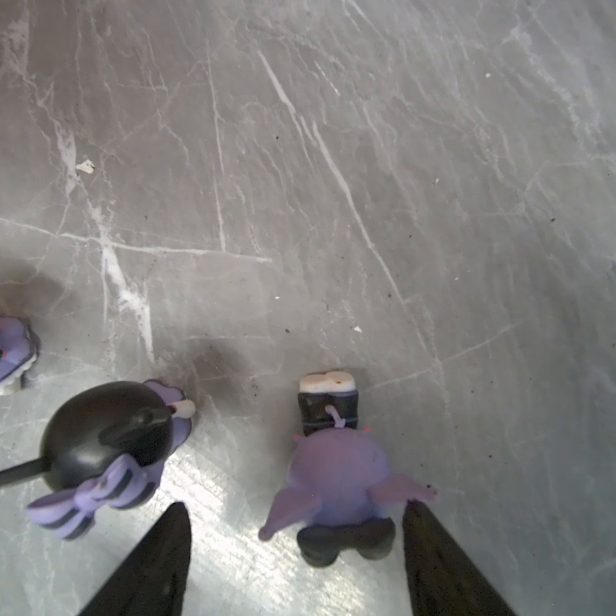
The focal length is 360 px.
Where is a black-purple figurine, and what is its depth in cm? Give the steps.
Location: (338, 493)
Edge pixels: (292, 458), (434, 498)
Span in pixels = √((434 - 292)² + (498 - 458)²) = 148 px
Physical span ≈ 4.6 cm
Depth = focal length · physical span / span in pixels = 360 · 4.6 / 148 = 11.2 cm
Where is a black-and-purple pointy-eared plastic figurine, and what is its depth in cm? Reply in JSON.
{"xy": [111, 437], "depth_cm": 9.6}
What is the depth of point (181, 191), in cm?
15.9
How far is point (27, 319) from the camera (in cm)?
15.5
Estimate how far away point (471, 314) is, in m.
0.153
